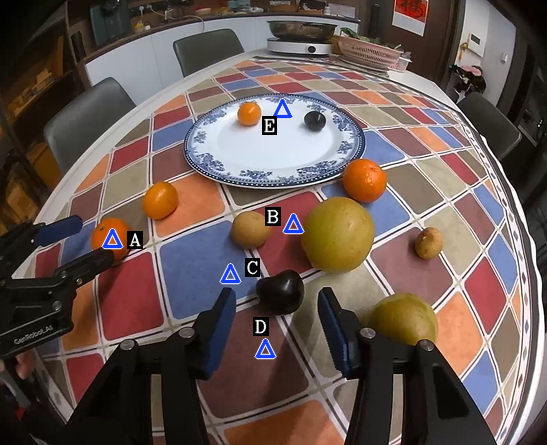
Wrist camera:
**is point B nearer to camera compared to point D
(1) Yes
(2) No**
2

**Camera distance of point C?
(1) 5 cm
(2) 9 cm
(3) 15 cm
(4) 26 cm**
3

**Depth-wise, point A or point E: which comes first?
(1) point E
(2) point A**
2

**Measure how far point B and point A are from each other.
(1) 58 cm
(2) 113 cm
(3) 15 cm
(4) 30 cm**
3

